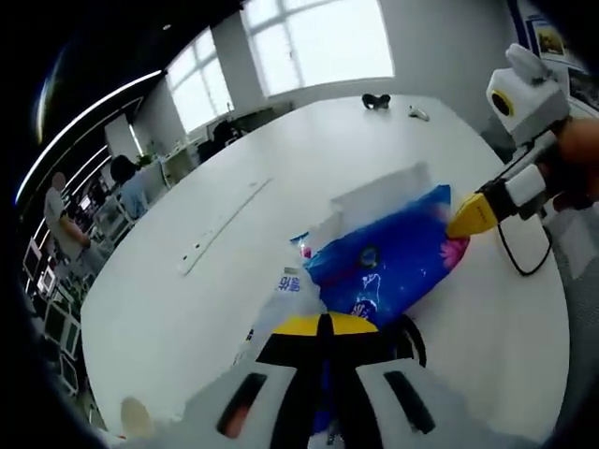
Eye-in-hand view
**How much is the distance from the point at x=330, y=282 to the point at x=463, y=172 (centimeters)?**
37.1

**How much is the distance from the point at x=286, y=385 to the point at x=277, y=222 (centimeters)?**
28.1

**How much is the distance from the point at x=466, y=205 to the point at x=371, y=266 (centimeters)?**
8.8

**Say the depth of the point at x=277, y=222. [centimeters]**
31.6

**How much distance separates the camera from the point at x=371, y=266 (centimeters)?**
12.8

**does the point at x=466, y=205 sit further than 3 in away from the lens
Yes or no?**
yes

